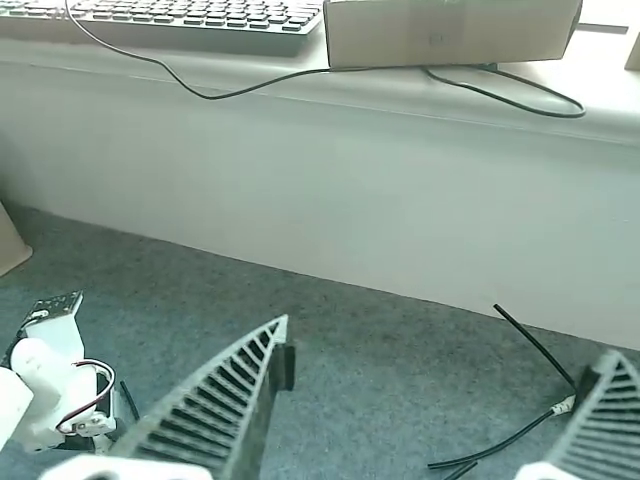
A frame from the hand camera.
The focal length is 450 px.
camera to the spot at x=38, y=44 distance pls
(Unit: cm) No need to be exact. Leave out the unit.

44

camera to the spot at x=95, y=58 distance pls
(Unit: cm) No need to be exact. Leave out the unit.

42

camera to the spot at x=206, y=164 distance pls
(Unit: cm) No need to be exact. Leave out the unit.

51

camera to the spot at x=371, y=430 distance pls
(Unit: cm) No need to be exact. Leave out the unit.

42

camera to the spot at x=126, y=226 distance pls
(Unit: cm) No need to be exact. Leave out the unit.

64

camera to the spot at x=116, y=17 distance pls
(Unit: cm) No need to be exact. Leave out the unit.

40

